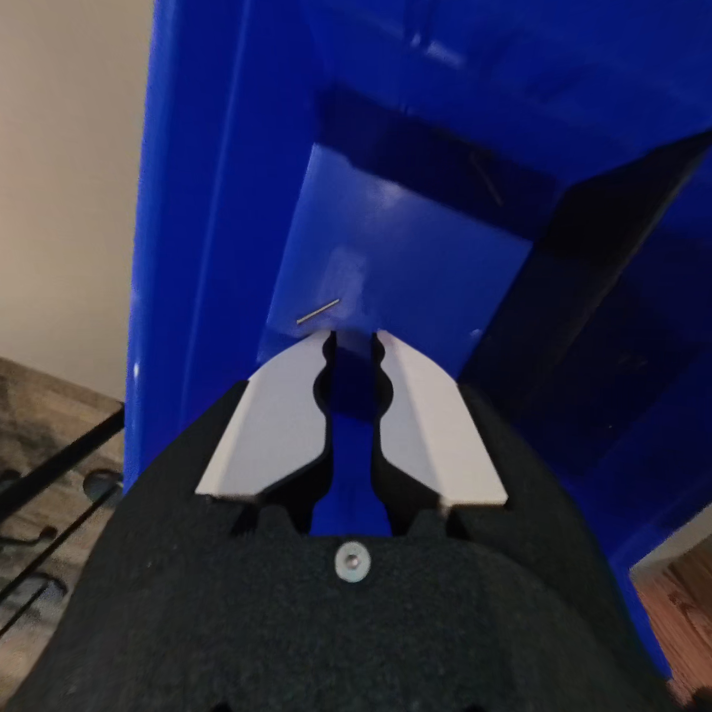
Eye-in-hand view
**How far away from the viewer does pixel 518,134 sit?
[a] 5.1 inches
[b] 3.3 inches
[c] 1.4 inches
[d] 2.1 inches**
[a] 5.1 inches

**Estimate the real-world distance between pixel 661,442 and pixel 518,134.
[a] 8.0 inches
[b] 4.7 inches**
[a] 8.0 inches

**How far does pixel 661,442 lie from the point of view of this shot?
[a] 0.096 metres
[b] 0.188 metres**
[b] 0.188 metres

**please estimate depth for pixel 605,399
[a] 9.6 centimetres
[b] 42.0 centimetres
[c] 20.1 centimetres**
[c] 20.1 centimetres

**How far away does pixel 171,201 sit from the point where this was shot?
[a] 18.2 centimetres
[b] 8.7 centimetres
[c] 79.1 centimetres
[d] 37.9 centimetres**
[b] 8.7 centimetres

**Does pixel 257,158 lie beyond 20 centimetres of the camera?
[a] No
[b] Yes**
[a] No

